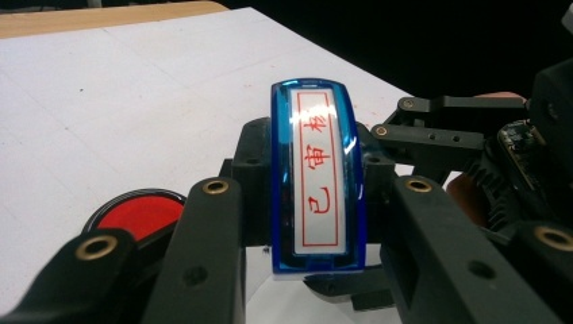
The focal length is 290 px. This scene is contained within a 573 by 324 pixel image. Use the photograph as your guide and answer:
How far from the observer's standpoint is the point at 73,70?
282 mm

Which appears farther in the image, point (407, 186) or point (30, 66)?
point (30, 66)

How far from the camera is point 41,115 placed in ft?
0.765

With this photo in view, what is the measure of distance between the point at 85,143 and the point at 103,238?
0.204 m

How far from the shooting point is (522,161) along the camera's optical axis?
0.392ft

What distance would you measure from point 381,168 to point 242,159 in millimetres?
40

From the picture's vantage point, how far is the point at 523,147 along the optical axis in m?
0.121

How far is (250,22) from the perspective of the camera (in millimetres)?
496

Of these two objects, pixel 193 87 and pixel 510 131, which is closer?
pixel 510 131

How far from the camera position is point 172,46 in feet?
1.208

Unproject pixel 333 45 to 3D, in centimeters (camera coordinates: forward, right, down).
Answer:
(61.7, 9.7, -24.7)

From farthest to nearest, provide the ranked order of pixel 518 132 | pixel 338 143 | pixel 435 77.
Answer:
pixel 435 77
pixel 518 132
pixel 338 143

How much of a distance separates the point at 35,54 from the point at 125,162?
17.2cm

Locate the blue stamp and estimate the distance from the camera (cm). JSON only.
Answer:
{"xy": [316, 176], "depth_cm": 8.1}

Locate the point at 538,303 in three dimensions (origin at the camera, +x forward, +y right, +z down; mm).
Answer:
(45, 39, 22)

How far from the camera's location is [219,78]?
344mm

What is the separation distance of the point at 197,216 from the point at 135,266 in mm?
16

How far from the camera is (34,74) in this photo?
263mm
